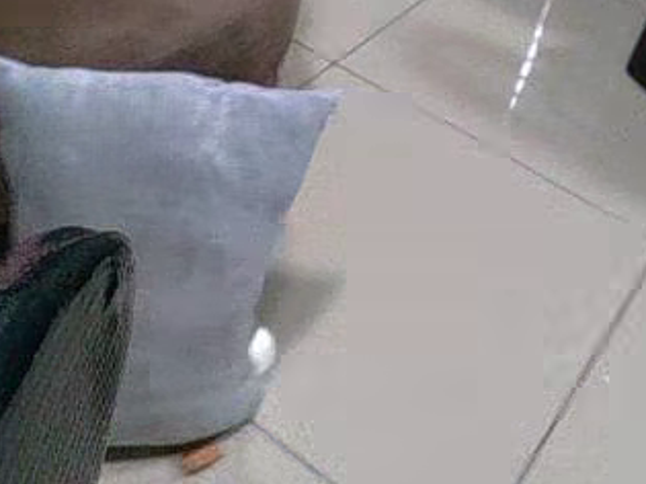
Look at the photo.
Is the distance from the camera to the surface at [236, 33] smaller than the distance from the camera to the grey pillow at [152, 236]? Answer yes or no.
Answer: no
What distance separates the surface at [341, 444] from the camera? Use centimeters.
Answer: 88.1 cm
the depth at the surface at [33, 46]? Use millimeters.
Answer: 676 mm
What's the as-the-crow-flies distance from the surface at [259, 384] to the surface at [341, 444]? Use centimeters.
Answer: 10.5 cm
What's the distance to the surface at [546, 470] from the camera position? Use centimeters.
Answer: 87.6 cm
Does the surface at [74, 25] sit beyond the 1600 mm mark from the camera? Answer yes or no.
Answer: no
